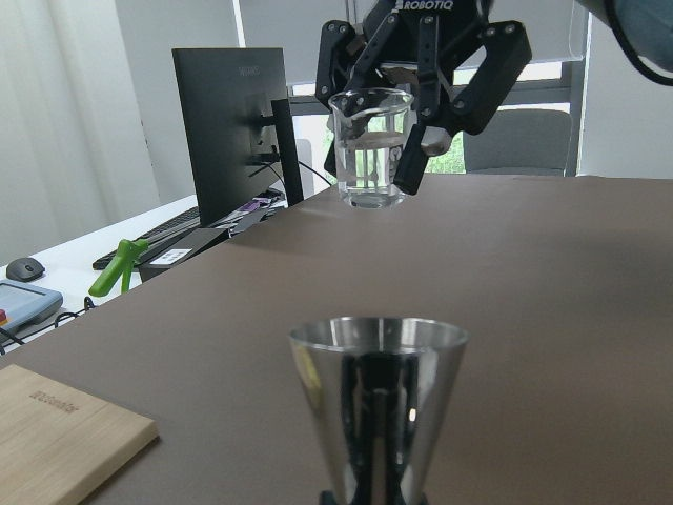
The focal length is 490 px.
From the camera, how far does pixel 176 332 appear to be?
0.622 m

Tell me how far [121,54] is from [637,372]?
234.5 centimetres

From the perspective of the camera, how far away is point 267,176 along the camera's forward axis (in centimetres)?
119.6

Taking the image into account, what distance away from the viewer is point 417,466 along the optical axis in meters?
0.119

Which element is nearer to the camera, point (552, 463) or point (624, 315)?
point (552, 463)

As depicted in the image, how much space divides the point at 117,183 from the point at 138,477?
233.5cm

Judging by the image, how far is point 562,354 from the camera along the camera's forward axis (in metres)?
0.501

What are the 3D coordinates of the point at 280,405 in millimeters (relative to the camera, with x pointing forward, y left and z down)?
(469, 54, 144)

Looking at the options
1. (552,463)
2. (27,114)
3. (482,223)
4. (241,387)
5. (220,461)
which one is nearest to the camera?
(552,463)

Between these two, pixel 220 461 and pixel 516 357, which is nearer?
pixel 220 461

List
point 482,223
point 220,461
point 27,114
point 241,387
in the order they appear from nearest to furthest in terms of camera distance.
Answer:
1. point 220,461
2. point 241,387
3. point 482,223
4. point 27,114

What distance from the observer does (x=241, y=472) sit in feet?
1.297

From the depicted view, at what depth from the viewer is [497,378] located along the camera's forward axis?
1.559ft

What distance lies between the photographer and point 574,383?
1.495 feet

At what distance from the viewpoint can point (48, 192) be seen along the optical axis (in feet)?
8.431

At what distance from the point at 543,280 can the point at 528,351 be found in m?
0.182

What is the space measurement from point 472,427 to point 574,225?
21.50 inches

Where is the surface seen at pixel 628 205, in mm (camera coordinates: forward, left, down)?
(906, -541, -92)

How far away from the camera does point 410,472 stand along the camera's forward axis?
0.118 metres

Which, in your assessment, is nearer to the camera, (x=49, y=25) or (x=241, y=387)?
(x=241, y=387)

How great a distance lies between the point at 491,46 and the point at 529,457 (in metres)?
0.301

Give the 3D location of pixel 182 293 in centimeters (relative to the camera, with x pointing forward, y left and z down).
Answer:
(73.4, 23.2, 5.7)

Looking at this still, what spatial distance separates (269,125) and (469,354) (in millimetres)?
846
